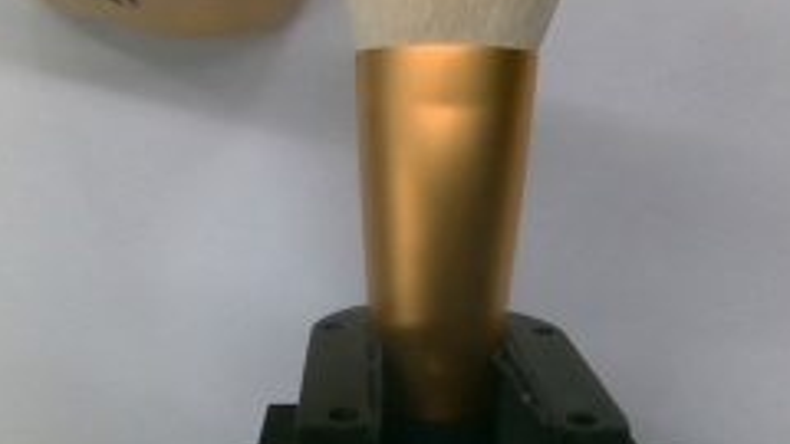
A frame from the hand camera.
Q: wondering how long the gold ferrule at (442,90) is
Give it in centimeters. Number only.
A: 4.0
Q: Can you estimate how wide the gold ferrule at (442,90) actually is (centimeters)? Number only.
A: 1.6
